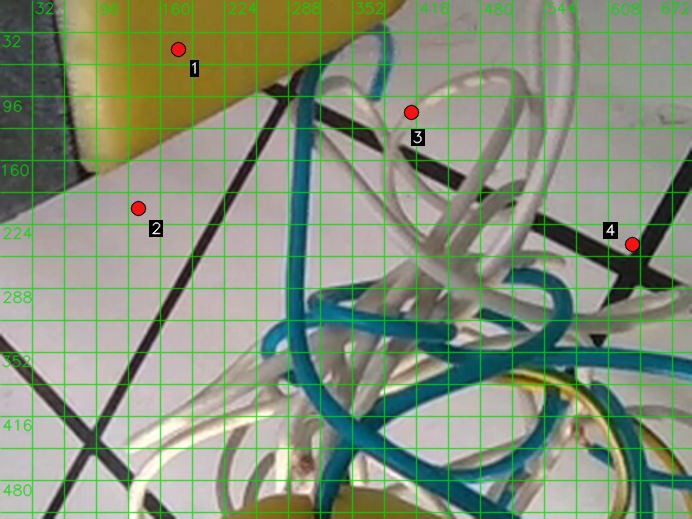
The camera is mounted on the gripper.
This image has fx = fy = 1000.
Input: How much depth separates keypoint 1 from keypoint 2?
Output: Approx. 182 millimeters.
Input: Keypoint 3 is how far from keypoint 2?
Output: Approx. 87 millimeters.
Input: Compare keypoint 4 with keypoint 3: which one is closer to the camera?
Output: Keypoint 4.
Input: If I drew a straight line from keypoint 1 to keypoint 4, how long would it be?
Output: Approx. 126 millimeters.
